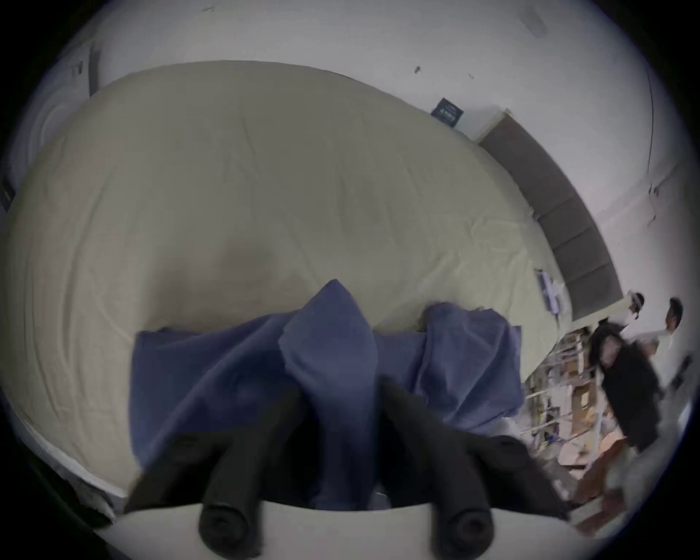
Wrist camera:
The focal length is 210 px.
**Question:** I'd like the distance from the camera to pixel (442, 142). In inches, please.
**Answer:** 18.2

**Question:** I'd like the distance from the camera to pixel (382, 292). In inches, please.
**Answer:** 7.6

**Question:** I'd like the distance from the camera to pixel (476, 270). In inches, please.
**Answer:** 10.6

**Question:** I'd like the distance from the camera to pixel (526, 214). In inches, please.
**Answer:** 20.7

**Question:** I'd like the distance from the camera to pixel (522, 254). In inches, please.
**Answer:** 15.0

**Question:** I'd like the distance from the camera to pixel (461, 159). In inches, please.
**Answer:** 17.9

